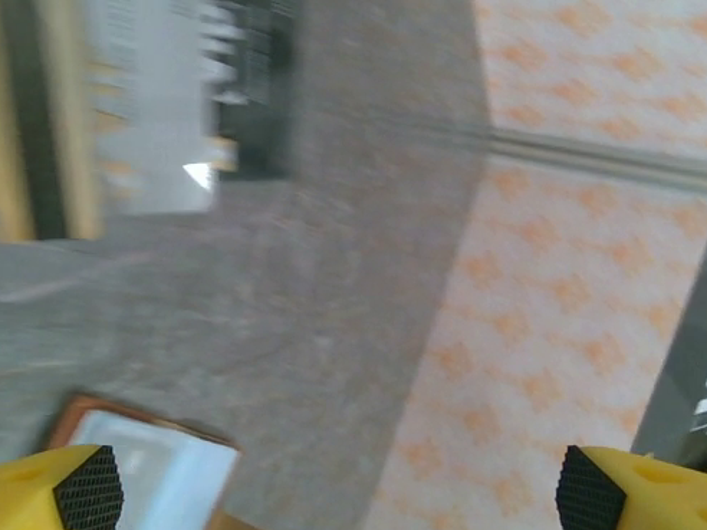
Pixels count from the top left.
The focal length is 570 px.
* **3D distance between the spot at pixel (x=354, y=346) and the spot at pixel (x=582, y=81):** 0.440 m.
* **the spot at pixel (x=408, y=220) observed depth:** 0.563 m.
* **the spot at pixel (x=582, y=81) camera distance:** 0.687 m.
